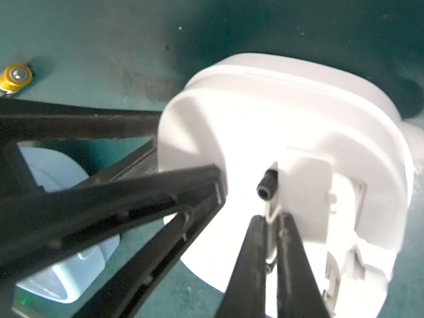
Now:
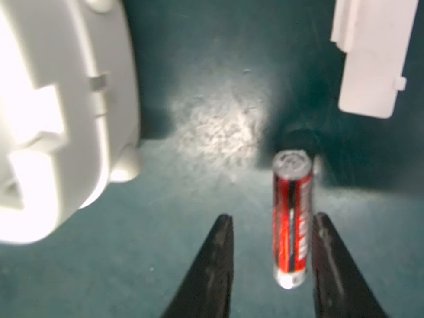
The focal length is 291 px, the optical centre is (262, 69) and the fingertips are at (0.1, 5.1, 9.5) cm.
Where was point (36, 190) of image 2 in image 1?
[359, 305]
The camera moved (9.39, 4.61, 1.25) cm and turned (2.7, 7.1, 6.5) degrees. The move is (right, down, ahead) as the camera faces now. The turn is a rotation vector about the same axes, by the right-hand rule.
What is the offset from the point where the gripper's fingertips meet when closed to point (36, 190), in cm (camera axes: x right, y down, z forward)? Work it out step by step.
In image 1: (359, 305)
Lens distortion: small
Corrected for the turn = (359, 305) rotated by (-2.7, -7.1, -6.5) degrees = (350, 308)
Shift in x = 350 - 36 = 314 px
Pixels from centre = 350 - 262 = 88 px
Depth = (focal length · move right - pixels from centre · move ahead) / shift = (291 · 9.39 - 88 · 1.25) / 314 = (2732.49 - 110) / 314 = 2622.49 / 314 = 8.4 cm
Right of the camera ≈ -6.5 cm
Down from the camera ≈ 3.3 cm
From the fingertips = (right, down, depth) - fingertips = (-6.5, 3.3, 8.4) - (0.1, 5.1, 9.5) = (-6.6, -1.8, -1.1) cm
Between the fingers? no
